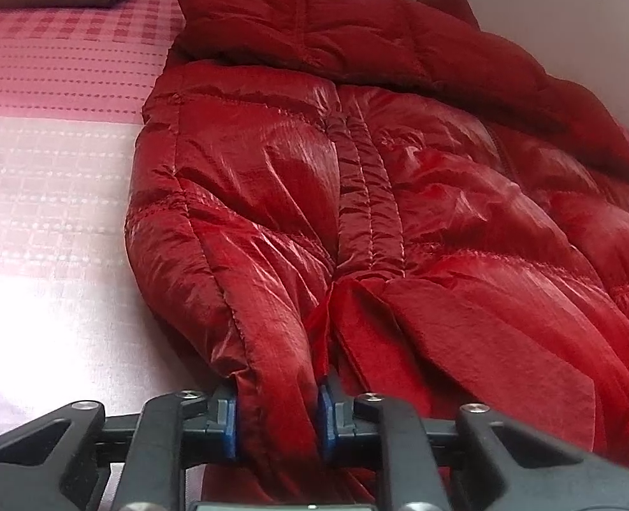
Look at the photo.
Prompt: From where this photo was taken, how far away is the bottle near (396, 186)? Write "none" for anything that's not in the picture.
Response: none

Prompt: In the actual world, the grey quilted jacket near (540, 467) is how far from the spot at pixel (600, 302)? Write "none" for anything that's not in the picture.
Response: none

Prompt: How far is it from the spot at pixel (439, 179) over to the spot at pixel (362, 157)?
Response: approx 43 millimetres

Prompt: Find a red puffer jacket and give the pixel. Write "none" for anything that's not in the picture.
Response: (354, 196)

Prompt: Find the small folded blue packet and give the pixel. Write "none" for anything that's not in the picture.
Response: none

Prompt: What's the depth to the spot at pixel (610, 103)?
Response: 676 millimetres or so.

